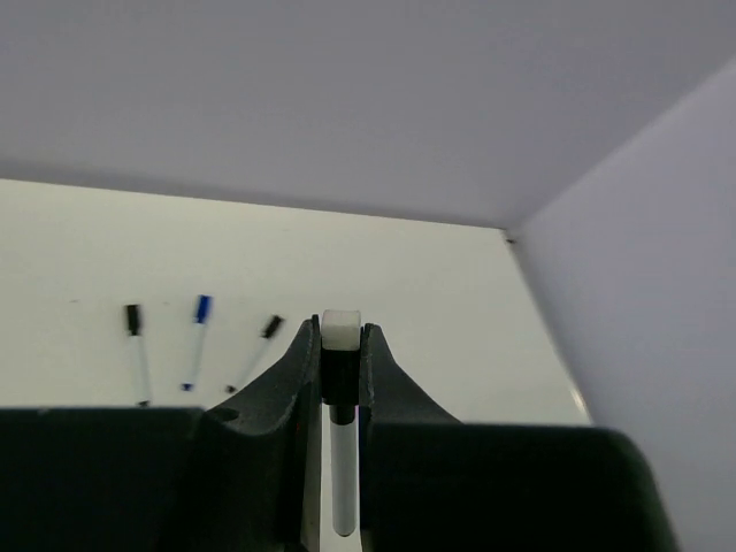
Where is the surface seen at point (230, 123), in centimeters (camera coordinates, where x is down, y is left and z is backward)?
(-16.6, 14.5, -47.8)

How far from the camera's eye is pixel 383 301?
631 millimetres

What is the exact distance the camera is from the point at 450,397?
1.993ft

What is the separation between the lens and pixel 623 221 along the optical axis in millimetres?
737

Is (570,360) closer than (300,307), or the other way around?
(300,307)

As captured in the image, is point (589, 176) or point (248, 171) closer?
point (248, 171)

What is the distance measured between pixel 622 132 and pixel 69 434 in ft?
2.697

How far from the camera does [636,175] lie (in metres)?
0.721

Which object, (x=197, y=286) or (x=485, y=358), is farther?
(x=485, y=358)

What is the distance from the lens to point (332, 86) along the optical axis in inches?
18.60

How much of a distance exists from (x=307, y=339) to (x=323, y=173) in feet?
1.629

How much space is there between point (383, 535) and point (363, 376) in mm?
69

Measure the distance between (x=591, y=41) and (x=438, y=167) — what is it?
9.24 inches

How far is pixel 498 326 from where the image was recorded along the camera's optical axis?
72.9 centimetres

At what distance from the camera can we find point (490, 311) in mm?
737

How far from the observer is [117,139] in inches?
18.03

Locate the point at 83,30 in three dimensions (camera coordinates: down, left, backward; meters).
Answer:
(-0.200, 0.228, -0.358)
